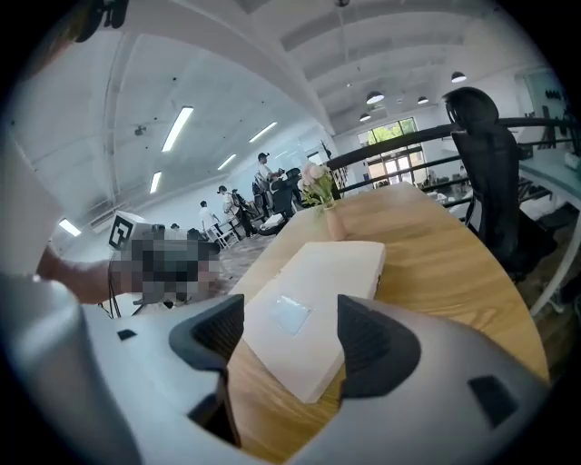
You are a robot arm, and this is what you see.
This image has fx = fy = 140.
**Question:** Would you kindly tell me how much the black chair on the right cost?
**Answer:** I'm sorry, but the chair's price can't be told from the photo.

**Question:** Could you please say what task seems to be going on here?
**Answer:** The gripper seems to be reaching toward, or to have just placed, a small clear packet on a flat white object on the table.

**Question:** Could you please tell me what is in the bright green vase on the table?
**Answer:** Flowers, but the vase is pinkish, not green.

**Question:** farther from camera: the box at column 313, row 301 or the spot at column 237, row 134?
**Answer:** the spot at column 237, row 134

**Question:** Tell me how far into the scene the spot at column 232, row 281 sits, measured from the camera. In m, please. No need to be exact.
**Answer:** 2.1 meters

